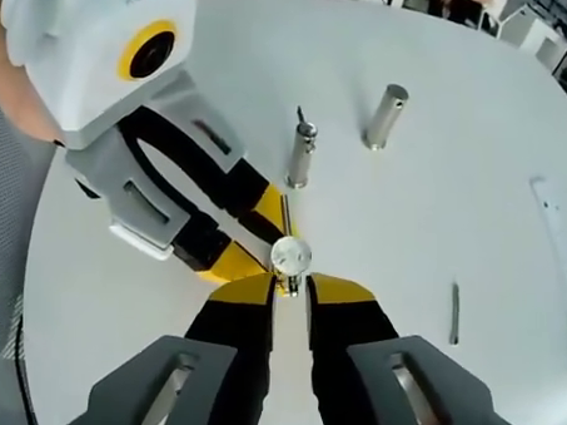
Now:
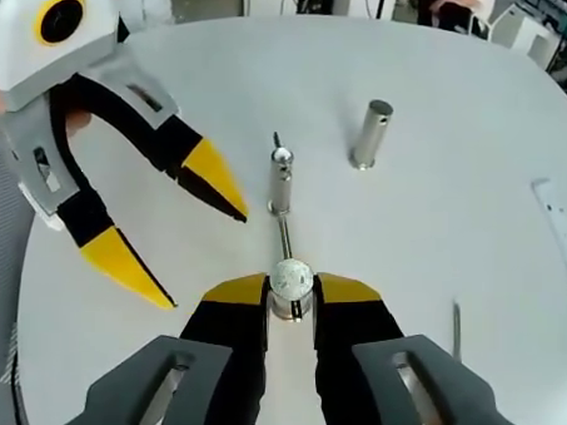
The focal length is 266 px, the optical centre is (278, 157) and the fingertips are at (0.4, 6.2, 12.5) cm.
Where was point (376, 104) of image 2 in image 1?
[393, 88]
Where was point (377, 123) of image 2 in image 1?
[393, 106]
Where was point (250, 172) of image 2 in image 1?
[270, 144]
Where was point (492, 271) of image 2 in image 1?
[490, 258]
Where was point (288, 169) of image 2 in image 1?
[312, 143]
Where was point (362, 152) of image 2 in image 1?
[375, 133]
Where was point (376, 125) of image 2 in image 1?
[391, 109]
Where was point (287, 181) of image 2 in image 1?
[309, 154]
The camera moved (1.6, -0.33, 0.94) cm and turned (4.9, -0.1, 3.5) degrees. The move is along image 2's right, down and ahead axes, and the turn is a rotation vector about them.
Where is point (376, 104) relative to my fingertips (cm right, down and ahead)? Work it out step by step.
In image 1: (393, 88)
Lens distortion: too large to triangulate
Estimated depth ≈ 19.2 cm
Right of the camera ≈ 7.5 cm
Down from the camera ≈ -4.0 cm
Offset = (right, down, depth) − fingertips = (7.5, -4.0, 19.2) − (0.4, 6.2, 12.5) = (7.1, -10.2, 6.7) cm
Is that point where the fingertips would close? no
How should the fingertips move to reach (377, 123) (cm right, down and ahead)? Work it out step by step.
In image 1: (393, 106)
Lens distortion: too large to triangulate
Estimated depth ≈ 19.3 cm
Right of the camera ≈ 7.6 cm
Down from the camera ≈ -2.6 cm
Offset = (right, down, depth) − fingertips = (7.6, -2.6, 19.3) − (0.4, 6.2, 12.5) = (7.2, -8.8, 6.8) cm
Is that point where the fingertips would close? no
